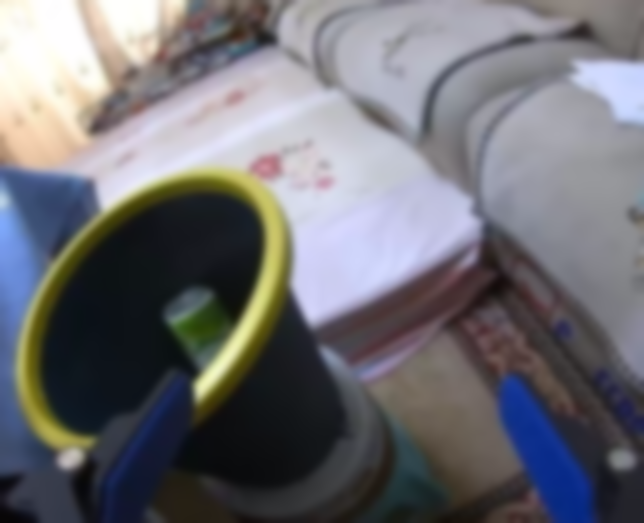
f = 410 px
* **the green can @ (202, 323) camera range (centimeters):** 35
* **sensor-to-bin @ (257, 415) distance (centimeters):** 26
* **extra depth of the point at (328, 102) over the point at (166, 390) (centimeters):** 127
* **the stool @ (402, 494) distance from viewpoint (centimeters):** 47
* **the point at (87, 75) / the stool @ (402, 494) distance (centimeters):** 292
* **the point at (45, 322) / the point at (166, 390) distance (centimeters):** 25
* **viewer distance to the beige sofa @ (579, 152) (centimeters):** 48
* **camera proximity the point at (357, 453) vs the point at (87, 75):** point at (357, 453)
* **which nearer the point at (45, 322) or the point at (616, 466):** point at (616, 466)
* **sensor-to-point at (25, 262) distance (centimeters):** 33
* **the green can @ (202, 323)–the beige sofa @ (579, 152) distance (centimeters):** 54
